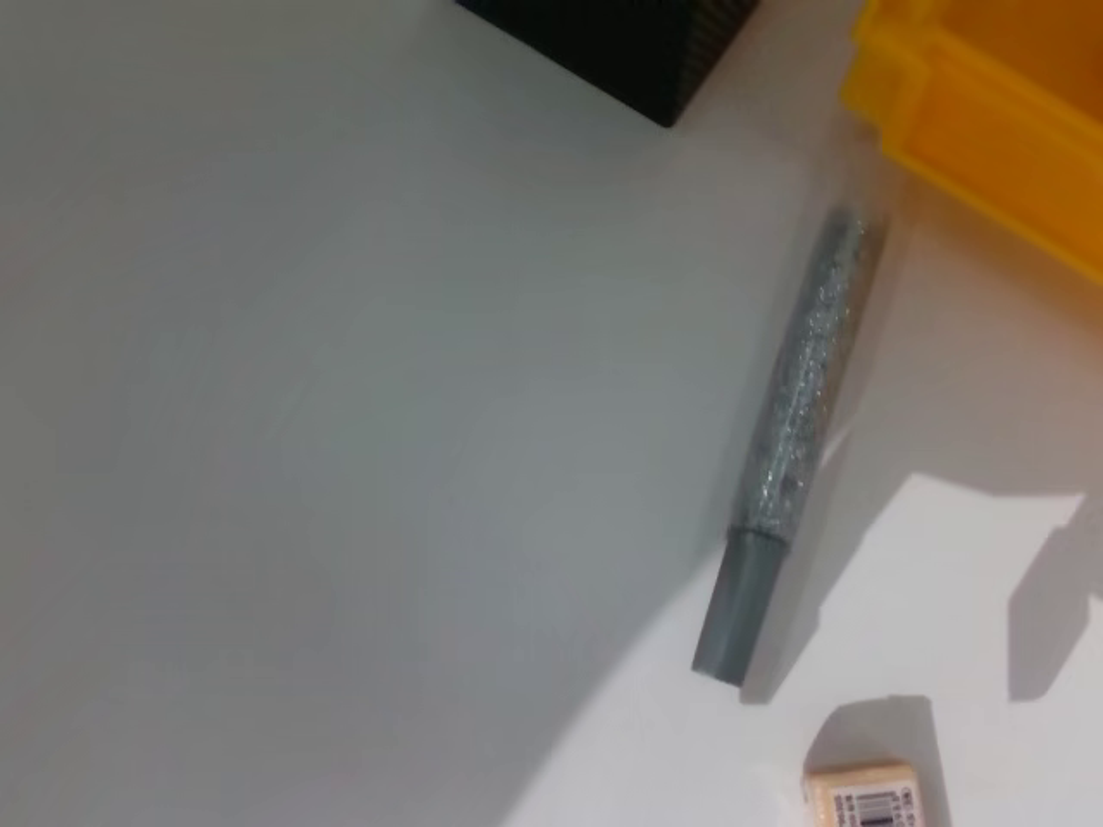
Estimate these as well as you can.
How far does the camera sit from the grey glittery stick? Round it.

9 inches.

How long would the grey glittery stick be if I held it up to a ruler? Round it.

4 inches.

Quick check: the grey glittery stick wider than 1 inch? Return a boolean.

False

